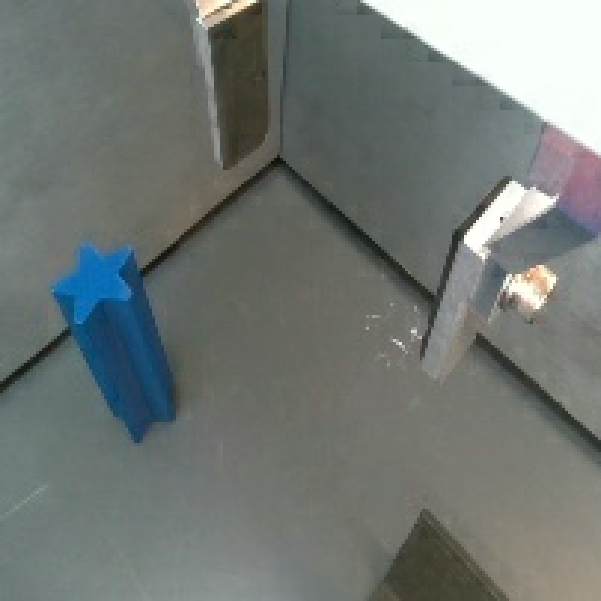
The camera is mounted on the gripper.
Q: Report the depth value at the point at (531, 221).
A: About 9.4 cm.
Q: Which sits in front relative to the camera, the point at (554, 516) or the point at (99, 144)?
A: The point at (554, 516).
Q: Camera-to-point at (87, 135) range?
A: About 34.7 cm.
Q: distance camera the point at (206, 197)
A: About 39.8 cm.
